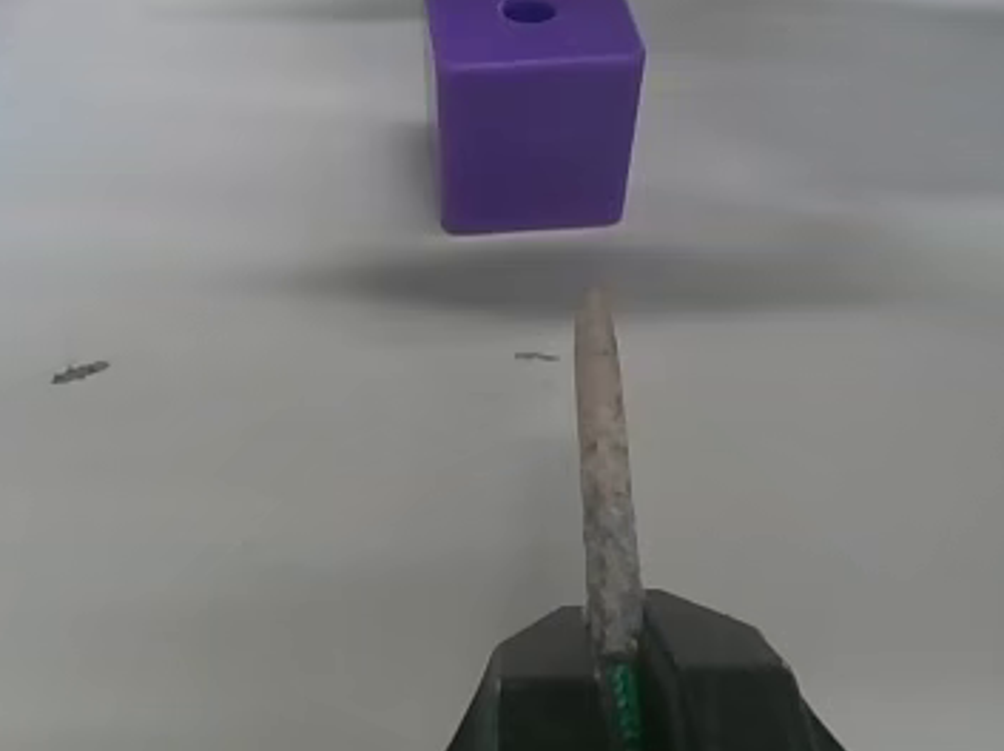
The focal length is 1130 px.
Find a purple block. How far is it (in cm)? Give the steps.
Pixel: (533, 89)
Opposite edges: (437, 99), (641, 88)
Size in the image = √((641 − 437)² + (99 − 88)²) = 204 px
Actual size ≈ 2.9 cm
Distance = focal length × actual size / size in the image = 1130 × 2.9 / 204 = 16.1 cm
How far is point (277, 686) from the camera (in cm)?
12.9
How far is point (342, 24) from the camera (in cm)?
21.4
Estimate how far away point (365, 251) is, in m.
0.176
